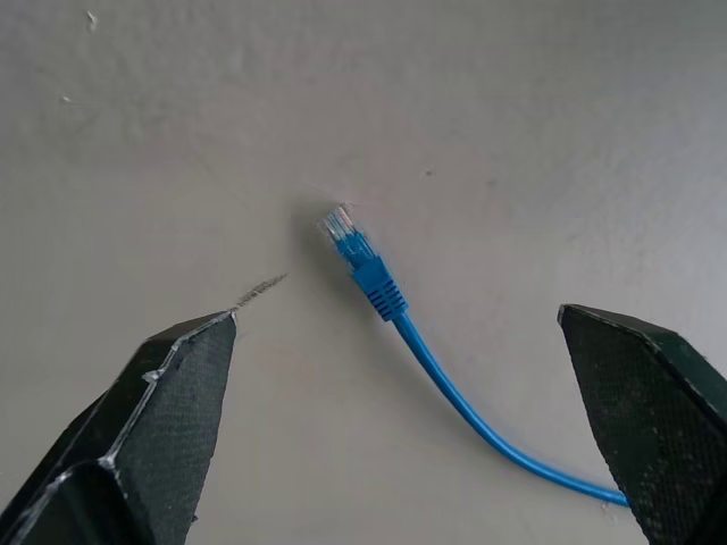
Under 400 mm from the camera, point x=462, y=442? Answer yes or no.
yes
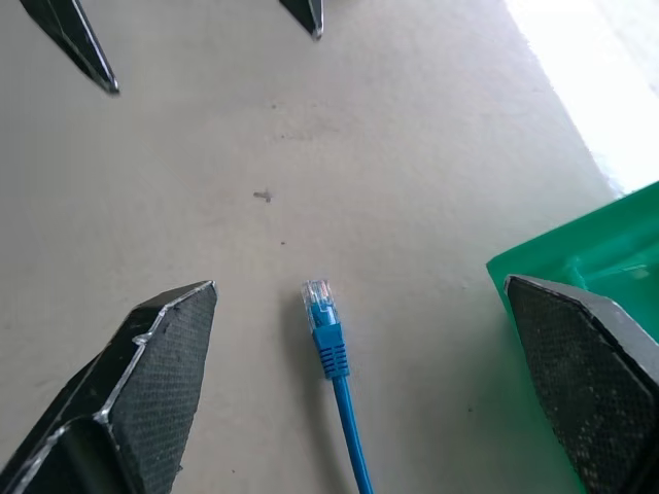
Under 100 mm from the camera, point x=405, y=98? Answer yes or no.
no
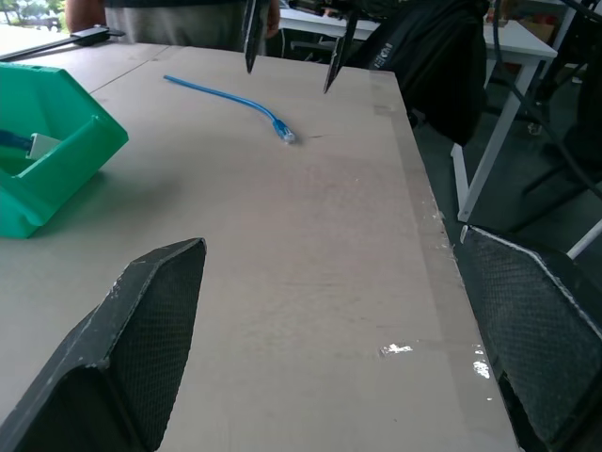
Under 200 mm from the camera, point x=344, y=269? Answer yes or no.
no
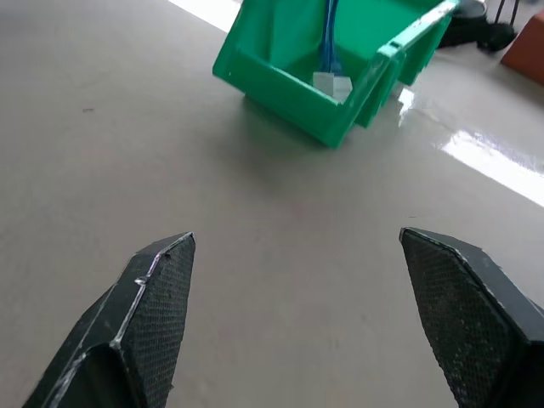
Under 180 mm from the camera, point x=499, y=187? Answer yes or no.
no
